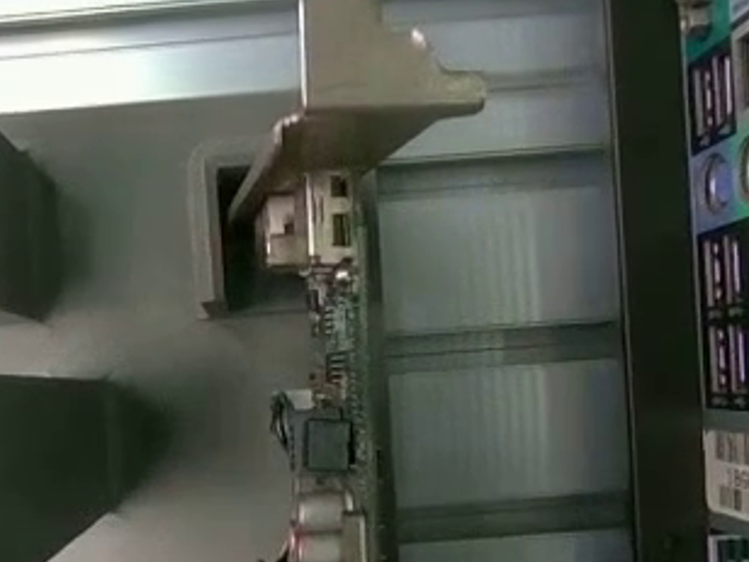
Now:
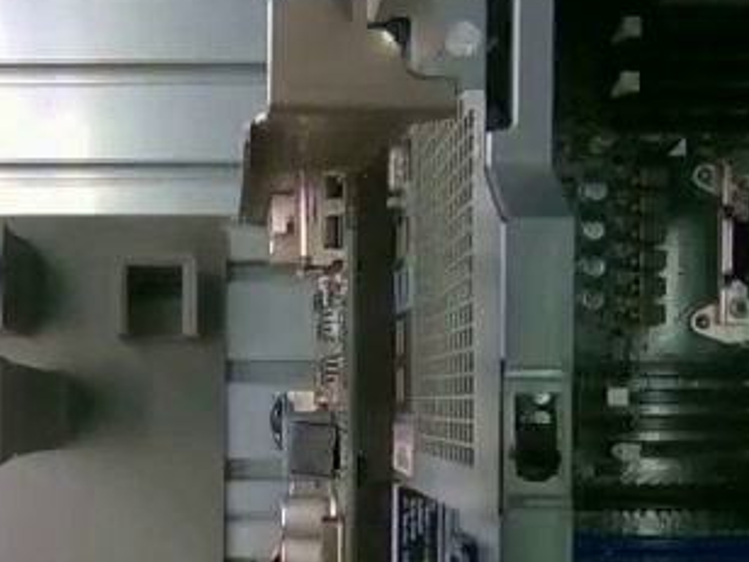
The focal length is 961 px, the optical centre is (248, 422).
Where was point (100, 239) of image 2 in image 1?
[154, 140]
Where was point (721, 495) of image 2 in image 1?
out of view
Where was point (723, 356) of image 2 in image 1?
out of view
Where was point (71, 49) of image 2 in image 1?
out of view
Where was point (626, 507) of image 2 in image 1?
out of view
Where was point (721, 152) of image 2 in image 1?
out of view
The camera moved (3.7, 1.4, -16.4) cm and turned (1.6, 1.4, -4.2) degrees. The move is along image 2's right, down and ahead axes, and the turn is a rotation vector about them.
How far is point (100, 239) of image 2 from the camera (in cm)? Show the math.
Same point in image 1: (154, 140)
Lens distortion: small
Corrected for the turn = (154, 140) rotated by (-1.6, -1.4, 4.2) degrees = (151, 161)
Shift in y = 161 - 239 = -78 px
Pixels from centre = 161 - 422 = -261 px
Depth = (focal length · move down - pixels from centre · move ahead) / shift = (961 · 1.4 - (-261) · (-16.4)) / (-78) = (1345.4 - 4280.4) / (-78) = -2935 / (-78) = 37.6 cm
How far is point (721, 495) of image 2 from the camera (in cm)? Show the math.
Same point in image 1: out of view, so can't triangulate
Estimated depth ≈ 36.8 cm
